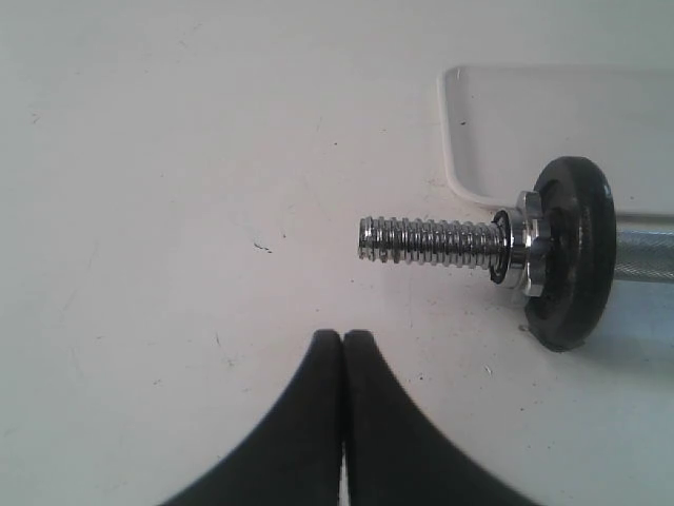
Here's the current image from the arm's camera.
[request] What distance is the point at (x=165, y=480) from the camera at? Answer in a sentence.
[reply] From where the picture was taken, the point at (x=165, y=480) is about 213 mm away.
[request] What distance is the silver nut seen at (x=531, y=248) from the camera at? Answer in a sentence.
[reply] From where the picture was taken, the silver nut seen at (x=531, y=248) is about 227 mm away.
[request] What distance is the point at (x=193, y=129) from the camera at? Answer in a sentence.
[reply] From where the picture was taken, the point at (x=193, y=129) is about 412 mm away.
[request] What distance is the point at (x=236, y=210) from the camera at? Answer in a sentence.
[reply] From where the picture was taken, the point at (x=236, y=210) is about 338 mm away.
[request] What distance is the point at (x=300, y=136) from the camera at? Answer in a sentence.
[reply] From where the picture was taken, the point at (x=300, y=136) is about 404 mm away.
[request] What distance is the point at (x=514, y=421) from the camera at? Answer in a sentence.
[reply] From where the picture was taken, the point at (x=514, y=421) is about 230 mm away.
